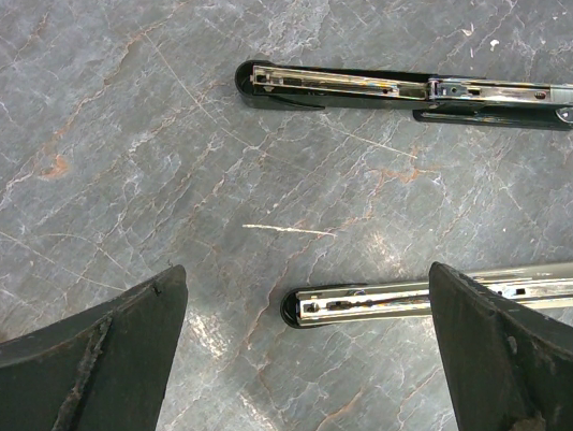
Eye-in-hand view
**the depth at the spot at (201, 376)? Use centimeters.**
Depth: 29.6 centimeters.

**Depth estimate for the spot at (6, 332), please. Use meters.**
About 0.287 meters.

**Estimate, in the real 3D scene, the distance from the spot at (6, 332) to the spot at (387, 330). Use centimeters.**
26.3 centimeters

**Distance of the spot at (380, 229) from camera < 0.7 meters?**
Yes

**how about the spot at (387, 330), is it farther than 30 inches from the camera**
No

